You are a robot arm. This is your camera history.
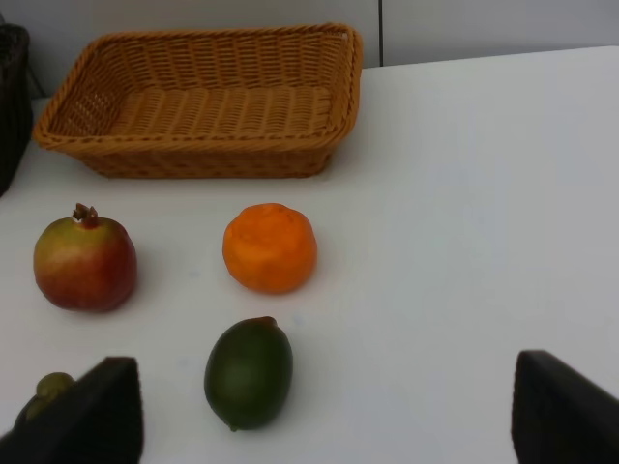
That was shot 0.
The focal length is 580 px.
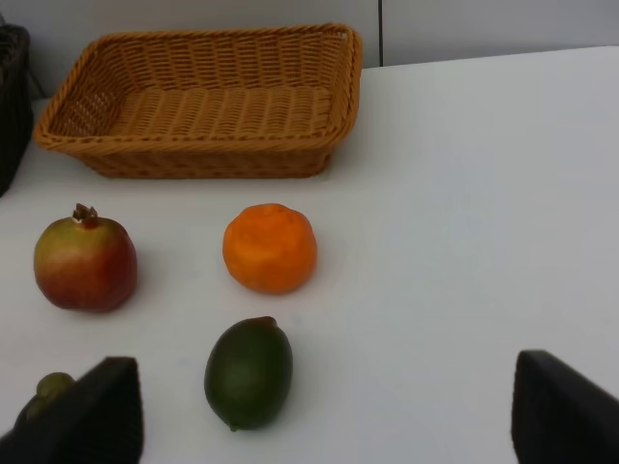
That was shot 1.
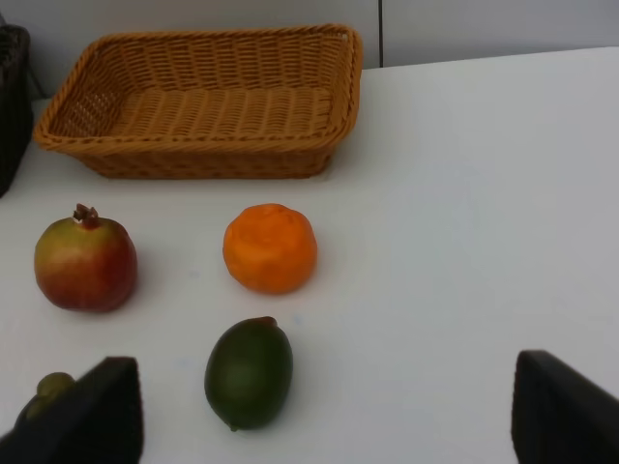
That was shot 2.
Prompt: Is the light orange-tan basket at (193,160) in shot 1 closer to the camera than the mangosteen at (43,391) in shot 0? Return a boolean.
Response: False

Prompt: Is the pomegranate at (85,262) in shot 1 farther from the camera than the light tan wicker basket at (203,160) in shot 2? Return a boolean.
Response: False

